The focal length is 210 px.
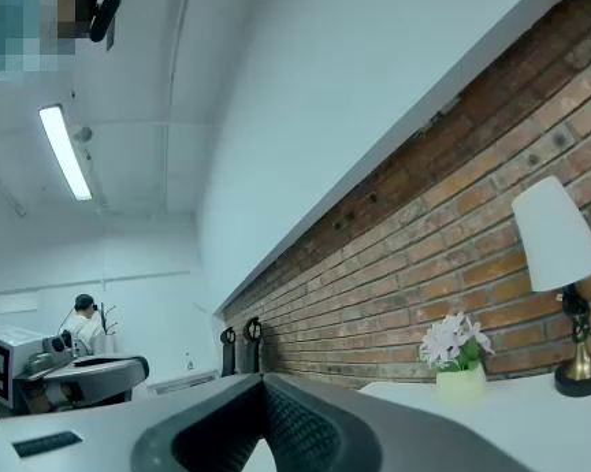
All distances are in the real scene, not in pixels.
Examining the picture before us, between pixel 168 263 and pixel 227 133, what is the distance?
205.7 cm

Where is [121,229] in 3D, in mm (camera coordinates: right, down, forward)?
(-2677, -221, 2566)

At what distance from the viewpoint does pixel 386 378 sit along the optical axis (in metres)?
0.629

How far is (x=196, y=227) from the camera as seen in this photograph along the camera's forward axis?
3160 mm

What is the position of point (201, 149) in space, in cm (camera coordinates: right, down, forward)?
(-110.2, -109.4, 234.0)

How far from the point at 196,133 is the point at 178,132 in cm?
19.9

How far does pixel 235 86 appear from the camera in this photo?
148.1 centimetres

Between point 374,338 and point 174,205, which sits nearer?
point 374,338

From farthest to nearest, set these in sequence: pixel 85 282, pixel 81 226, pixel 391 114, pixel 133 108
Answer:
pixel 81 226 → pixel 85 282 → pixel 133 108 → pixel 391 114

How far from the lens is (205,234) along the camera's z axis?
250.1 centimetres

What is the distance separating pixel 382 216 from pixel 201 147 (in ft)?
7.708

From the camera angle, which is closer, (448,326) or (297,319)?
(448,326)

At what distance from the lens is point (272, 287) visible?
1358mm

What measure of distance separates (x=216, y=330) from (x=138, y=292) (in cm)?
122.5

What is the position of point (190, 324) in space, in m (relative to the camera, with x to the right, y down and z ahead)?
(-1.382, 1.157, 2.334)

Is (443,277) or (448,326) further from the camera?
(443,277)

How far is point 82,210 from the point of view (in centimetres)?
232.3

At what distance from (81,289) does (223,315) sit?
2.098 m

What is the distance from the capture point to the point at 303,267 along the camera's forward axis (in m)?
1.085

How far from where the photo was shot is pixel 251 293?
168.8 cm

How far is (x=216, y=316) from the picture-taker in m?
2.531

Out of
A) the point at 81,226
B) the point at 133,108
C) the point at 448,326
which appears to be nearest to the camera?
the point at 448,326

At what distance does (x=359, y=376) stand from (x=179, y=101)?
254.0 cm
